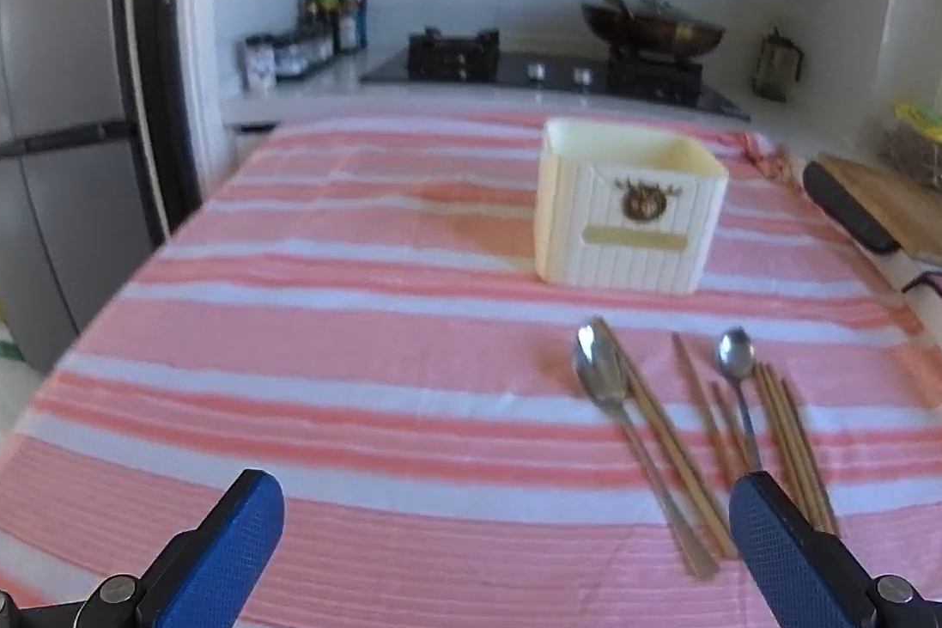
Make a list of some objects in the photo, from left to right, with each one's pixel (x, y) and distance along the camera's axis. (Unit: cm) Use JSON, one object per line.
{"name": "black gas stove", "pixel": [431, 56], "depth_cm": 98.2}
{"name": "metal spoon", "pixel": [598, 367], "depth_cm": 36.8}
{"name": "white plastic box", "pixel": [618, 205], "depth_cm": 42.7}
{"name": "wooden chopstick", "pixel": [651, 408], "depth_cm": 36.2}
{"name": "metal spoon", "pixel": [735, 354], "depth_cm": 39.9}
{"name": "glass kettle", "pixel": [780, 66], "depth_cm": 110.6}
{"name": "wooden chopstick", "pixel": [780, 423], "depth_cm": 35.6}

